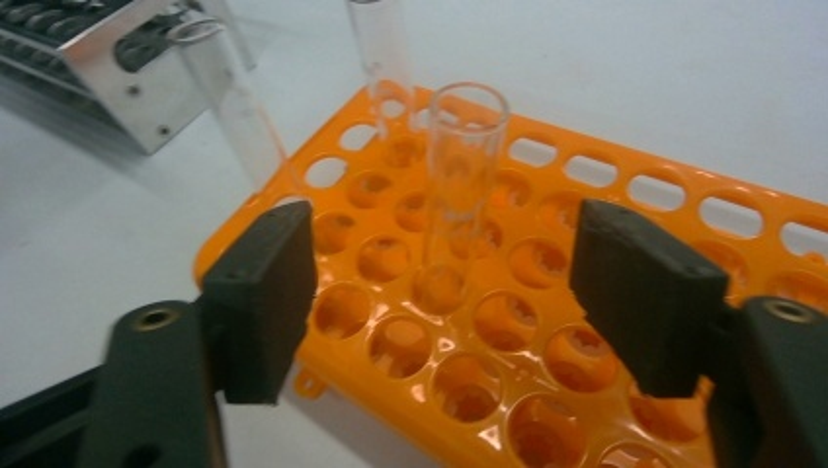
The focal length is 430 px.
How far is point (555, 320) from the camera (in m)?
0.12
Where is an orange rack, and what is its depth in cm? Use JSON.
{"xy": [493, 379], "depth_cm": 11.4}
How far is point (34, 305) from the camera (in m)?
0.21
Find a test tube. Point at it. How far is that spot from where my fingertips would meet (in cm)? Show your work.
Where the fingertips would meet: at (447, 258), depth ≈ 11.2 cm
Test tube: at (377, 24), depth ≈ 11.5 cm
Forward = object depth - fingertip depth = 11.5 - 11.2 = 0.3 cm
Right of the fingertips ≈ -1.8 cm
Down from the fingertips ≈ -6.3 cm
Straight-line distance = sqrt(forward^2 + right^2 + down^2) = sqrt(0.3^2 + (-1.8)^2 + (-6.3)^2) = 6.6 cm
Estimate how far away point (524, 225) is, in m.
0.14
